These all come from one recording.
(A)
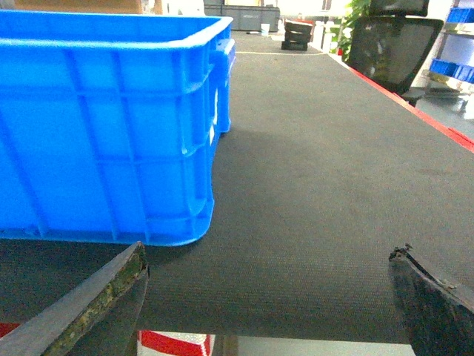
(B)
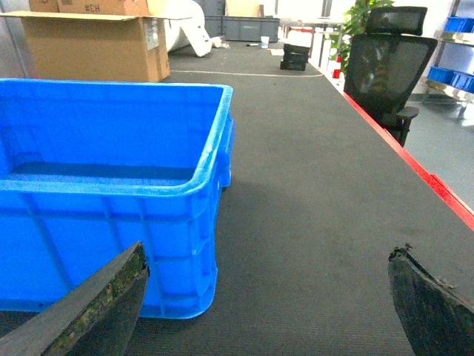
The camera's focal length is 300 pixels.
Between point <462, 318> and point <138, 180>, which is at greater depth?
Point <138, 180>.
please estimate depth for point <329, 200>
52.2 centimetres.
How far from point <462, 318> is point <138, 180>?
53.3 centimetres.
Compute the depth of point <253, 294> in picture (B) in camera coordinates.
34.6 centimetres.
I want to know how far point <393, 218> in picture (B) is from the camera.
47.9 centimetres.
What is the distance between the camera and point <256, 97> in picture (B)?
108.9 centimetres.
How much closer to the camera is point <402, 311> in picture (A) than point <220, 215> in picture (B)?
37.9 centimetres.
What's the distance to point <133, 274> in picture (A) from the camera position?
8.8 centimetres.
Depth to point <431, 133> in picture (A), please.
54.0 centimetres.
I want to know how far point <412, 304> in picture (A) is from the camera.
8.5 centimetres.
